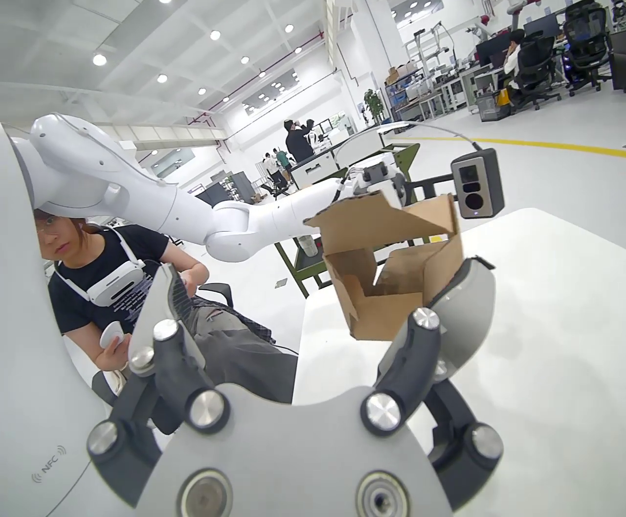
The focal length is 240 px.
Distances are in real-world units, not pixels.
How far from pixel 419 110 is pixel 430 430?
6238 mm

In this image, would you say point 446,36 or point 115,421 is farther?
point 446,36

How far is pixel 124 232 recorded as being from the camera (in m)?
0.774

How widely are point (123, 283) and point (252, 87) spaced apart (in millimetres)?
6677

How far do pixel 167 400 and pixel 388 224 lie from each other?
0.111 metres

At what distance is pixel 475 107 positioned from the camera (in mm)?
4028

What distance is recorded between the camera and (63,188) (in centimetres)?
30.3

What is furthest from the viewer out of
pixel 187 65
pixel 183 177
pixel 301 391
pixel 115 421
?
pixel 183 177

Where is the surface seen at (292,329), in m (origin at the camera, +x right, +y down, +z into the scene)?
(-0.064, 0.513, 1.528)

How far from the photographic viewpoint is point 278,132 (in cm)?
577.8

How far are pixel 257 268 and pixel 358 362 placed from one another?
8.050ft

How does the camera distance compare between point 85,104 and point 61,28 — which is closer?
point 61,28

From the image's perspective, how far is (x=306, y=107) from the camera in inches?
226.44

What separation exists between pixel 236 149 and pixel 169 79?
1.906m

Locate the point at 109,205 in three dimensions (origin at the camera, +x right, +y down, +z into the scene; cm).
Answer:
(-30.7, -7.3, 36.8)

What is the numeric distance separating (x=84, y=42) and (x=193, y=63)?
2000 mm

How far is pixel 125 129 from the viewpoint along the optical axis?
4812 mm

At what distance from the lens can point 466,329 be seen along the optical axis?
75mm

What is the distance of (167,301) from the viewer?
0.315 ft

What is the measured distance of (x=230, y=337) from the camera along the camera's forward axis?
70.2cm

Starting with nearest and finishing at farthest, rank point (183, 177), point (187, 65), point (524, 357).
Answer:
point (524, 357), point (187, 65), point (183, 177)

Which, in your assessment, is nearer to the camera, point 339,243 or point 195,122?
point 339,243

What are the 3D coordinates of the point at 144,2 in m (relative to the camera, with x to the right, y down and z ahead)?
(-2.344, -3.747, 3.153)
